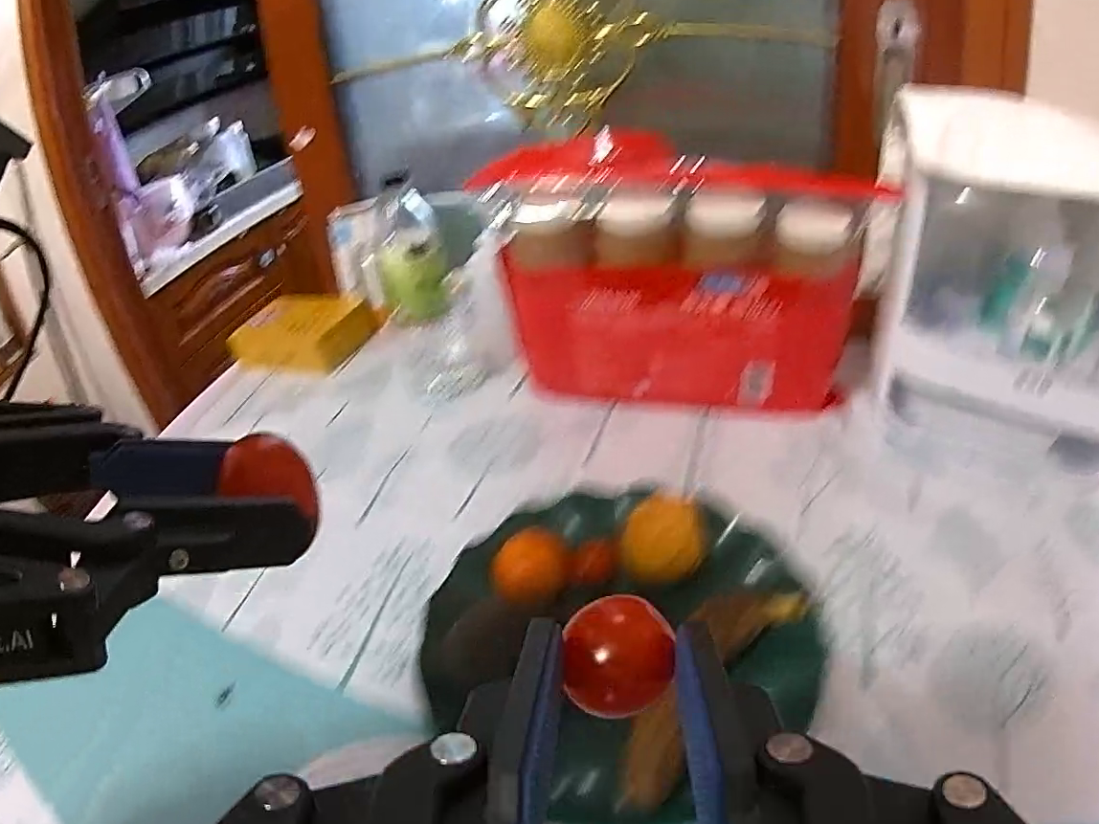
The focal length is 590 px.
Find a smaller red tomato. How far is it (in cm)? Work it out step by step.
Pixel: (617, 643)
Edges: (618, 595), (618, 717)
Apparent span = 717 - 595 = 122 px
Actual span ≈ 2.7 cm
Distance = focal length * actual span / apparent span = 590 * 2.7 / 122 = 13.1 cm
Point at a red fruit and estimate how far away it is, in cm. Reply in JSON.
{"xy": [261, 466], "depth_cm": 14.0}
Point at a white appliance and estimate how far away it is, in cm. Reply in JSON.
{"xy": [1043, 263], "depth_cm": 33.2}
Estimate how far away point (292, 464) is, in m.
0.143
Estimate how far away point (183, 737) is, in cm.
30.0
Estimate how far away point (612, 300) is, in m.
0.444
